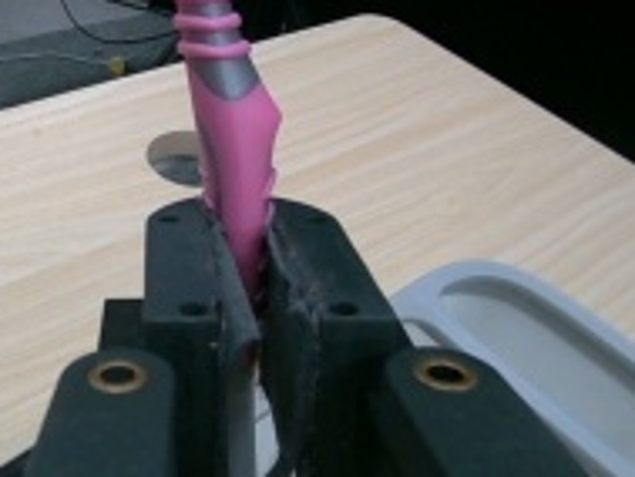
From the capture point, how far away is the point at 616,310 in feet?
1.290

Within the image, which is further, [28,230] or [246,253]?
[28,230]

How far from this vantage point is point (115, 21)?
169.2 centimetres

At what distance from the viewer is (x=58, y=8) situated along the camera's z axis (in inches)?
65.87

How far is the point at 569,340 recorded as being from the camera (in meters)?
0.207

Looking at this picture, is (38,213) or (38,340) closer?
(38,340)

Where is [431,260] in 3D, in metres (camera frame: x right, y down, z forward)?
(0.055, 0.010, 0.386)

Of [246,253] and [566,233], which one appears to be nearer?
[246,253]

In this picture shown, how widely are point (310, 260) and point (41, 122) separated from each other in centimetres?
33.9

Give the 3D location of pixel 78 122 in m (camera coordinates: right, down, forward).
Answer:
(-0.135, -0.066, 0.395)

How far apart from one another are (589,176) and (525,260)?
0.102 metres

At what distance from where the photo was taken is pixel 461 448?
0.211ft

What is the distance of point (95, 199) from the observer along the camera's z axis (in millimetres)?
354

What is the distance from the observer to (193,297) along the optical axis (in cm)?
8.0

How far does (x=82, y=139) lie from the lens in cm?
38.6

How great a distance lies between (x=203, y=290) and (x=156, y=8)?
1.778 meters

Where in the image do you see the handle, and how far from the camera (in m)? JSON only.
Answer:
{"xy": [230, 166], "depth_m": 0.095}

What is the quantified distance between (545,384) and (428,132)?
0.284m
